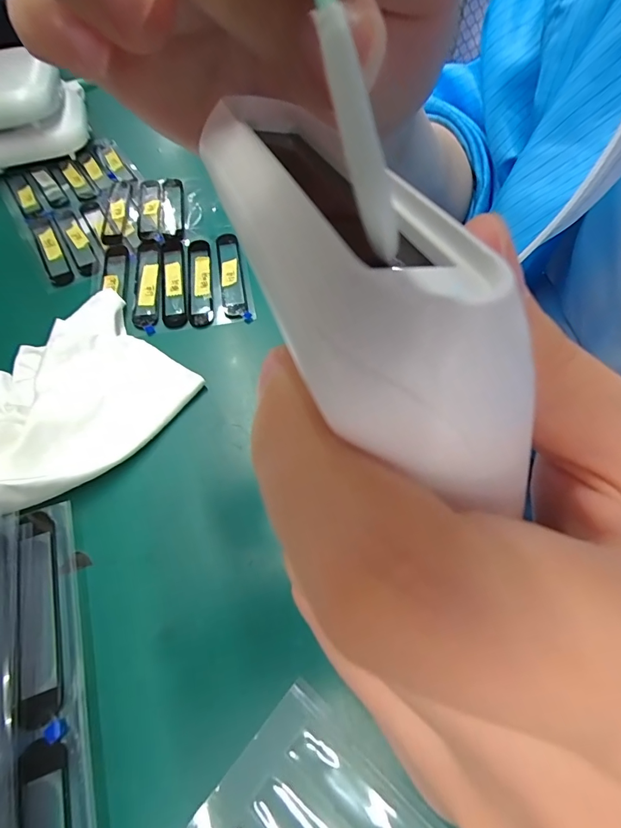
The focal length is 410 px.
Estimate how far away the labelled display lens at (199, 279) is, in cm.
27.6
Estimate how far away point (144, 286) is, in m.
0.274
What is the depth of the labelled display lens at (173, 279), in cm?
27.4
